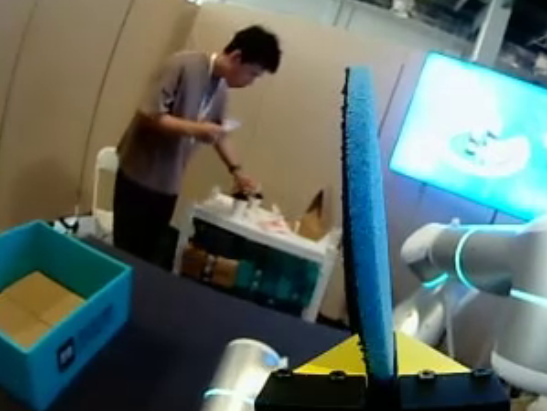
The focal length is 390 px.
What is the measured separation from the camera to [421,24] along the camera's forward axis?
6.365 metres

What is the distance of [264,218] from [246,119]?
756mm

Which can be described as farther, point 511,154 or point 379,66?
point 379,66

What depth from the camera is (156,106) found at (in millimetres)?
1562

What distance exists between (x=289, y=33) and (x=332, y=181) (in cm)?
101.0

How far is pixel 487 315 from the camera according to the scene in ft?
6.773

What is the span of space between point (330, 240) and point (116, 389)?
61.55 inches

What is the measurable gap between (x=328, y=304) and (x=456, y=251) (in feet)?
5.982

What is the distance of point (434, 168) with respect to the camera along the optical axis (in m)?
1.781

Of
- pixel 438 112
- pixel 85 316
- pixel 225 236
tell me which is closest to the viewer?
pixel 85 316

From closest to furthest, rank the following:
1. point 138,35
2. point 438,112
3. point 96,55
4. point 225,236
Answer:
point 438,112 → point 225,236 → point 96,55 → point 138,35

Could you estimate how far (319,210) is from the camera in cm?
197.0

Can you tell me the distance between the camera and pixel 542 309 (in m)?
0.274

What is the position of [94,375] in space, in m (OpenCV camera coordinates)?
(-0.367, 0.319, 0.641)

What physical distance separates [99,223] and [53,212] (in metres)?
0.515

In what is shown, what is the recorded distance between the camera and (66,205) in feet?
8.332

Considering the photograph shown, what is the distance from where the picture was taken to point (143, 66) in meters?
2.693

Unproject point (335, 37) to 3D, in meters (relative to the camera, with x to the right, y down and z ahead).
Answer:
(0.348, -1.052, 2.244)

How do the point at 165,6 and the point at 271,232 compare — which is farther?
the point at 165,6

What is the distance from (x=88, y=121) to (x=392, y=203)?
6.902 ft

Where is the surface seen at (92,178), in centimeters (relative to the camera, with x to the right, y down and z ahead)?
(-138.9, -18.0, 269.7)

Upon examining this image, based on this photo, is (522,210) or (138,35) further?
(138,35)

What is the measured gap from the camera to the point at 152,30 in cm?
258.2
